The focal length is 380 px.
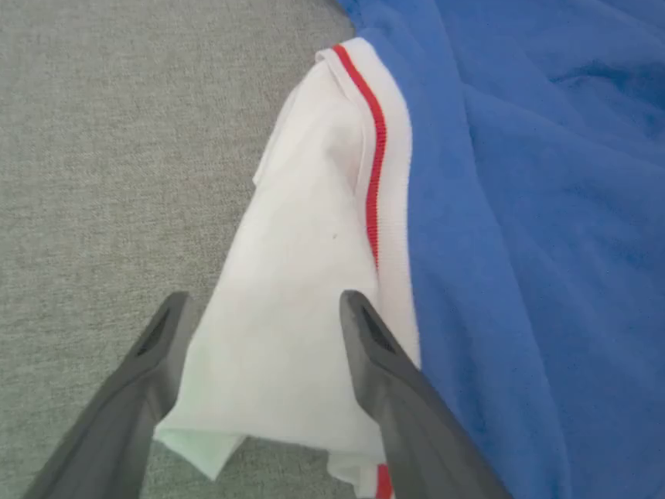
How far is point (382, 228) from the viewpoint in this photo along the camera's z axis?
0.422 feet

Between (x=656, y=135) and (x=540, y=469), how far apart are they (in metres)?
0.151

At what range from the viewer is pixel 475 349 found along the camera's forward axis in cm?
11.9

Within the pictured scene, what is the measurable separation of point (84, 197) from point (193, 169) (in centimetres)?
3.9

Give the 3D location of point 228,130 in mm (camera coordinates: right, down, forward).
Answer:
(-41, -47, 147)

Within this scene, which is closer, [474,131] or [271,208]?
[271,208]

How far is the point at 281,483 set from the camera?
4.35 inches

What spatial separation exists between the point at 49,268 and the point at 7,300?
0.015m

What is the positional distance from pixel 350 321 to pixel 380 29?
12.7cm

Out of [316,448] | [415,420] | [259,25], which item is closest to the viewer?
[415,420]

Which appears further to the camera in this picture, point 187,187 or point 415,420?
point 187,187

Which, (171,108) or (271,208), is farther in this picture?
(171,108)

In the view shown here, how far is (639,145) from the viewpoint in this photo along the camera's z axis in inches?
6.54

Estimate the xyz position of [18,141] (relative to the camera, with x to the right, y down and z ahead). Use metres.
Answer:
(-0.116, -0.040, 0.126)

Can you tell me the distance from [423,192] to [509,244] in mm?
34

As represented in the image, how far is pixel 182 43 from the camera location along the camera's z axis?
161 mm

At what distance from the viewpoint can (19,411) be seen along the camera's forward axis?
9.9 cm

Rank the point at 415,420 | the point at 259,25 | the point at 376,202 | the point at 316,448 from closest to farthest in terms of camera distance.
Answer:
the point at 415,420 < the point at 316,448 < the point at 376,202 < the point at 259,25

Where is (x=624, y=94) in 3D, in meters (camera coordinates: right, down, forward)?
(0.132, -0.070, 0.186)

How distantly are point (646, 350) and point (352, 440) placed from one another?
0.104m

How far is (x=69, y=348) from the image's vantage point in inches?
4.21

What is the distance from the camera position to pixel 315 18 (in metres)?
0.185

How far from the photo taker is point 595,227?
0.484 feet
